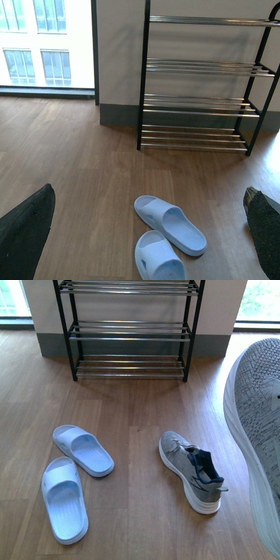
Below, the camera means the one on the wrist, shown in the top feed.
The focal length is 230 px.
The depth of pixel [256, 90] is 47.8 inches.
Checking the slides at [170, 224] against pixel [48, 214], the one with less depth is pixel [48, 214].
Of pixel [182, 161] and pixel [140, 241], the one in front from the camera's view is pixel [140, 241].
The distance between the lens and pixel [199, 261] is 24.4 inches.
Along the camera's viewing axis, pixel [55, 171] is 34.1 inches out.
